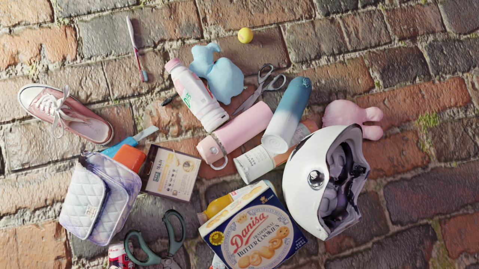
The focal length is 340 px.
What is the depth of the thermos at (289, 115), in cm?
81.9
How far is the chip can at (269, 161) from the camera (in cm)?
83.5
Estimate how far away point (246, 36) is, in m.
0.881
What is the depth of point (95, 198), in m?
0.688
